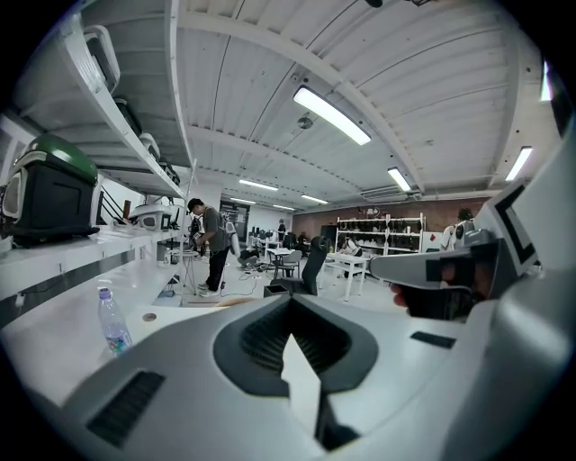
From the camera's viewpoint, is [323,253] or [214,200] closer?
[323,253]

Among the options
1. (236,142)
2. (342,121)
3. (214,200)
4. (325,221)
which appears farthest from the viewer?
(325,221)

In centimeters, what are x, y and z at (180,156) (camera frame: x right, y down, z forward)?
(-113.7, -79.7, 111.4)

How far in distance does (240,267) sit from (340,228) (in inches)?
139.37

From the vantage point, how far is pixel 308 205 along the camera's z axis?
5.01m

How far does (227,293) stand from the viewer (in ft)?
6.71

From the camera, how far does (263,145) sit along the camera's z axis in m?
2.42

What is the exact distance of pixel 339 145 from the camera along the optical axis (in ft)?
7.10

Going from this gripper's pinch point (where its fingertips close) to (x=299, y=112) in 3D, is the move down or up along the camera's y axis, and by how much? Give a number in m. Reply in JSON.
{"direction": "up", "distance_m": 1.729}

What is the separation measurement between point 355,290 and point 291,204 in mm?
3484

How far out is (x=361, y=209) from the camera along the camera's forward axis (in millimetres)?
4367

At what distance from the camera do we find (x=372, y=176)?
3068 millimetres

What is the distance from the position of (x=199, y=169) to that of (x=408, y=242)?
620.1 cm

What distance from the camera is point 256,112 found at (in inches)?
62.46

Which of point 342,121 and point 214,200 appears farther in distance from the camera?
point 214,200

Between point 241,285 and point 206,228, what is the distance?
1305 millimetres

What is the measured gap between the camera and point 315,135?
200.6cm

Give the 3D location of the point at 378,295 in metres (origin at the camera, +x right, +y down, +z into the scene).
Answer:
(1.889, 1.348, 2.388)

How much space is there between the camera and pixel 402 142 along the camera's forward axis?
1648 mm

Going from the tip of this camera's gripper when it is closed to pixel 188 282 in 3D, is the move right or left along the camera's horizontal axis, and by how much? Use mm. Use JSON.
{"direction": "left", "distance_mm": 1836}

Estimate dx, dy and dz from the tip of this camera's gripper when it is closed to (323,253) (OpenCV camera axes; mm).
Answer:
(394, 197, 1390)

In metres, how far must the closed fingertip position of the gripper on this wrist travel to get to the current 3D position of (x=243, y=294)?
2.35

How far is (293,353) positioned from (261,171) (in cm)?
390.7

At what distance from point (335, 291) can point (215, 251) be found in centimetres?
236.6

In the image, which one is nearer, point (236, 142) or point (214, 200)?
point (236, 142)

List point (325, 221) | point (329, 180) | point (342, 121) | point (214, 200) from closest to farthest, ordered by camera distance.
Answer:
point (342, 121) → point (329, 180) → point (214, 200) → point (325, 221)

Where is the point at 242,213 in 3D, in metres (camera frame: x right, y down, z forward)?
(-1.606, -0.621, 4.667)
